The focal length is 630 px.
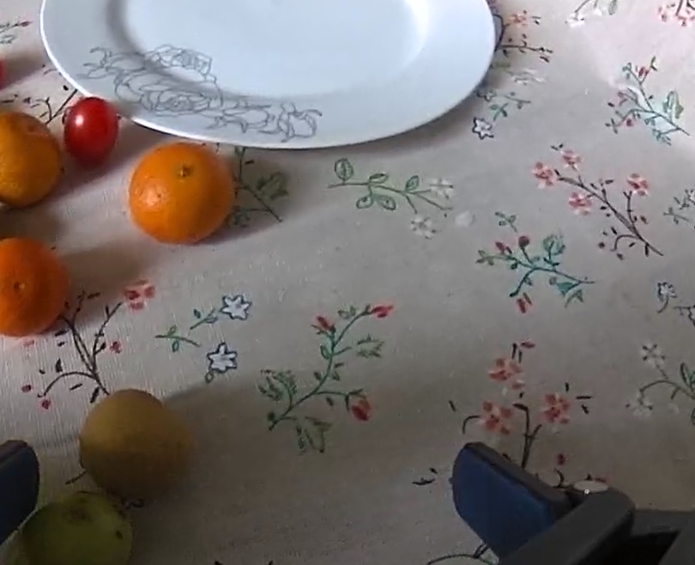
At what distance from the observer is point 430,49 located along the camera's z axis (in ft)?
0.883

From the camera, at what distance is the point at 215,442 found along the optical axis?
0.563 ft

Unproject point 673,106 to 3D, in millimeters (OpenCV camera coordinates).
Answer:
(161, -84, 274)

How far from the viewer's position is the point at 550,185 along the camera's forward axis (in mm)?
247

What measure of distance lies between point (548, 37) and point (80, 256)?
0.830ft

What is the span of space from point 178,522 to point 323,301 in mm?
82

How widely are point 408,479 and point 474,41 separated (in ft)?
0.630

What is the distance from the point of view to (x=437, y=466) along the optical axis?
0.582 ft

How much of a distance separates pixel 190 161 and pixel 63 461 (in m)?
0.098

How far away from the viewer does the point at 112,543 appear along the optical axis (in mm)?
125

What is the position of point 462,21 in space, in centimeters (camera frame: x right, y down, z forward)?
(5.7, -12.1, 27.9)

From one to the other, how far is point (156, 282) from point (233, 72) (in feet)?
0.336

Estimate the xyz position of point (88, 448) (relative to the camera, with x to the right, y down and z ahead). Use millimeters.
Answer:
(-65, 42, 149)

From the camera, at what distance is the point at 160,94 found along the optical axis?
22.6 cm

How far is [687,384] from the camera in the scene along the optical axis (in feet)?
0.675

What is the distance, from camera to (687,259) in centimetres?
23.7

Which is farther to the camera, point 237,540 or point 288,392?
point 288,392

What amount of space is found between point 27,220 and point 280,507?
0.130 m

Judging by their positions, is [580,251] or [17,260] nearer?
[17,260]

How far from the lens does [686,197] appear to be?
25.7 cm

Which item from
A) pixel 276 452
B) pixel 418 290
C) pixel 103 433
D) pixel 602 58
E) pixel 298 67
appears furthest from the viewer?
pixel 602 58

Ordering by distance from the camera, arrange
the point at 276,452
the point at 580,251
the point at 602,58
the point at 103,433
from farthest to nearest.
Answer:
the point at 602,58, the point at 580,251, the point at 276,452, the point at 103,433
